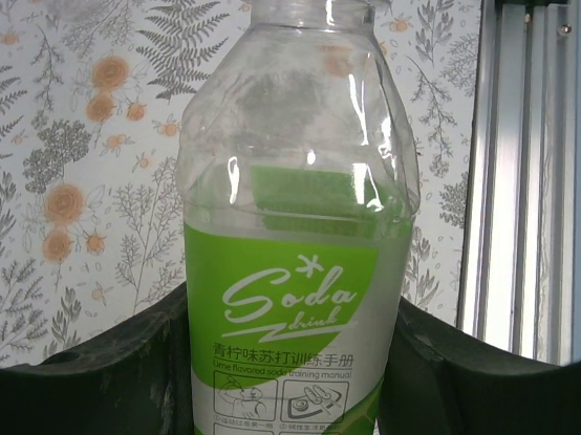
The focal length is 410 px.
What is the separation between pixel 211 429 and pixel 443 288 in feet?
0.98

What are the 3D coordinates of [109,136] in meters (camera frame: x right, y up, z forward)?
(-0.183, 0.082, 0.414)

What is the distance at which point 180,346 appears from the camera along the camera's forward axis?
0.334 feet

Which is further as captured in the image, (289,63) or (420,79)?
(420,79)

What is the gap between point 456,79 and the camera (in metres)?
0.41

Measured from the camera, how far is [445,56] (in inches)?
16.29

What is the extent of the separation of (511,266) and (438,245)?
6.4cm

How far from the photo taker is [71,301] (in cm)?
37.3

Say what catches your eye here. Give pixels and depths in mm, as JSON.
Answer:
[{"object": "bottle", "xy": [298, 218], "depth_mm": 82}]

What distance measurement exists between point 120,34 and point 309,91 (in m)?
0.44

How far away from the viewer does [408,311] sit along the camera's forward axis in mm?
102

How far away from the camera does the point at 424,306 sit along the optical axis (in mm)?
354

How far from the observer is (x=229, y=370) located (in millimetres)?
92

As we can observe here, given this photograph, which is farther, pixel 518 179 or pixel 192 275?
pixel 518 179

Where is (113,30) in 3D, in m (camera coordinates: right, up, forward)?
(-0.193, 0.203, 0.446)

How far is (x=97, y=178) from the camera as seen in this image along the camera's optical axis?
15.86 inches

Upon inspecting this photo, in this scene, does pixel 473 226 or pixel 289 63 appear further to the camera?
pixel 473 226

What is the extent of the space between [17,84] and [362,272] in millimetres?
493
